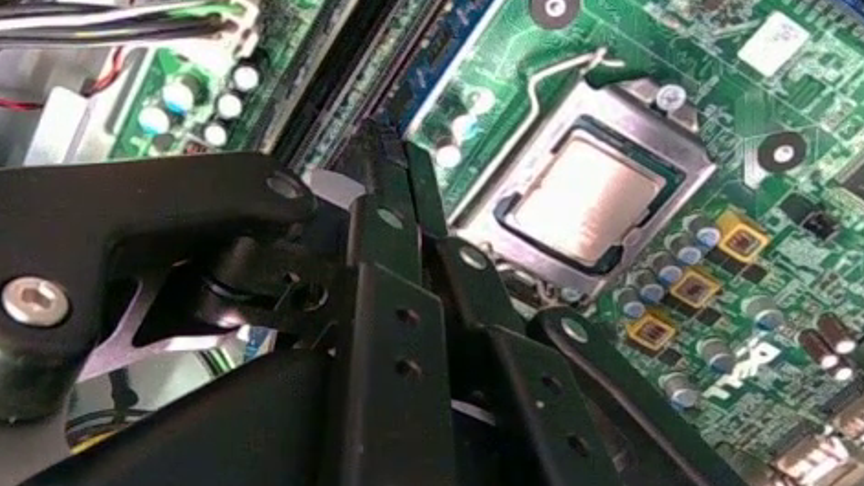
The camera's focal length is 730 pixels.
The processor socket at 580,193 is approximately 5.6 cm in width.
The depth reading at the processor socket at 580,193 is 19.4 cm.
